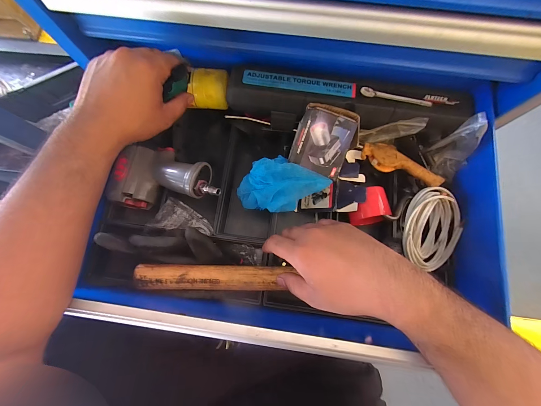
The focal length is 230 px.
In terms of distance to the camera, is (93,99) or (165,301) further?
(165,301)

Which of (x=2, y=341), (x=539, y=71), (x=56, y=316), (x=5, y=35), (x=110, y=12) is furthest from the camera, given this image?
(x=5, y=35)

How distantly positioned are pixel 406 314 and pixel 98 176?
1.054 ft

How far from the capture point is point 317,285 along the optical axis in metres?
0.22

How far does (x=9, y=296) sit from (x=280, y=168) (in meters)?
0.29

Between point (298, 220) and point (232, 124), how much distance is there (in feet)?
0.70

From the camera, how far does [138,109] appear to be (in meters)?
0.26

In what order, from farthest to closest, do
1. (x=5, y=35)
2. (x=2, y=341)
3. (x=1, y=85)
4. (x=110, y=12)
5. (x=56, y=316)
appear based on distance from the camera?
1. (x=5, y=35)
2. (x=1, y=85)
3. (x=110, y=12)
4. (x=56, y=316)
5. (x=2, y=341)

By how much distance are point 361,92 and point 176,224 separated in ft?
1.18

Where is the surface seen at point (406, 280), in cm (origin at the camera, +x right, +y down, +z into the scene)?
(11.3, 6.4, 19.1)

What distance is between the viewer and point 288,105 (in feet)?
1.23

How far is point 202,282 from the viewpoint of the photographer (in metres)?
0.33

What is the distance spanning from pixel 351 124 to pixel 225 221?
0.847ft

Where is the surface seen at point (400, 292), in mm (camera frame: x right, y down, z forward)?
(105, 73, 187)

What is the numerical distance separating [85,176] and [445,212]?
48.0 centimetres

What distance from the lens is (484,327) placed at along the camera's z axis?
186 mm

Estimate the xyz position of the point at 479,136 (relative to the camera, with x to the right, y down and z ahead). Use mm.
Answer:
(286, -91, 317)

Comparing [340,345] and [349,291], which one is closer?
[349,291]

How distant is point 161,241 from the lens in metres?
0.33

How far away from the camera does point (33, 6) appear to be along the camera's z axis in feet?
0.88

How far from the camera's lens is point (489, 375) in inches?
6.99

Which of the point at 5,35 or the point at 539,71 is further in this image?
the point at 5,35

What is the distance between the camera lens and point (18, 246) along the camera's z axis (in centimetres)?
20.3
